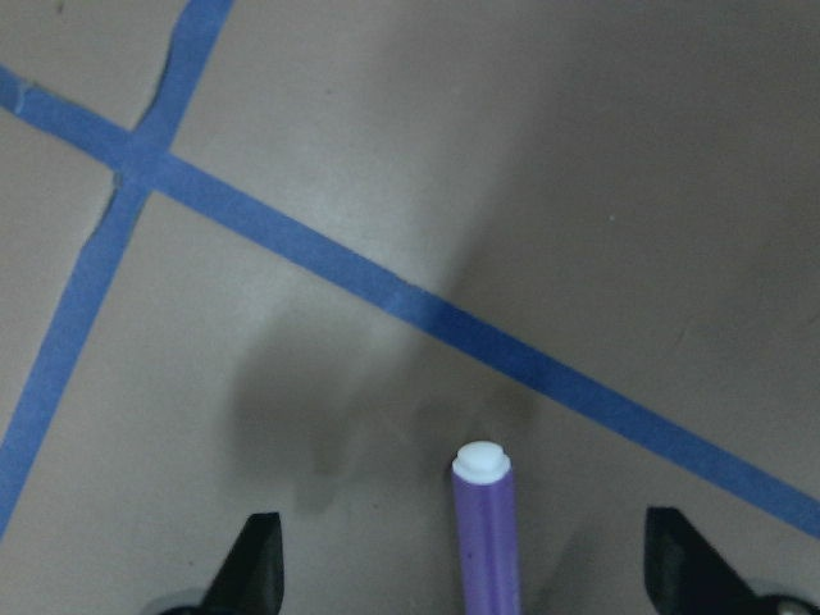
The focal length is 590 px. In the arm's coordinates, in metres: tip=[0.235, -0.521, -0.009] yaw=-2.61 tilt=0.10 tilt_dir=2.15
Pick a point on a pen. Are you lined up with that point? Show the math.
Pen: pixel (487, 531)
Where the gripper would land: (459, 522)
Error right in the image ≈ 0.007 m
Error up in the image ≈ 0.000 m
Image right, in the arm's axes = (cos(yaw), sin(yaw)) = (cos(-2.61), sin(-2.61)) = (-0.862, -0.507)
Image up, in the arm's axes = (-sin(yaw), cos(yaw)) = (0.507, -0.862)
Move = error right * image right + error up * image up = 0.007 * (-0.862, -0.507) + 0.000 * (0.507, -0.862) = (-0.006, -0.004) m
New position = tip + move = (0.235, -0.521) + (-0.006, -0.004) = (0.229, -0.525) m
Length of the move = sqrt((-0.006)^2 + (-0.004)^2) = 0.007 m
Lined up (within 0.02 m)? 0.007 < 0.02, so yes
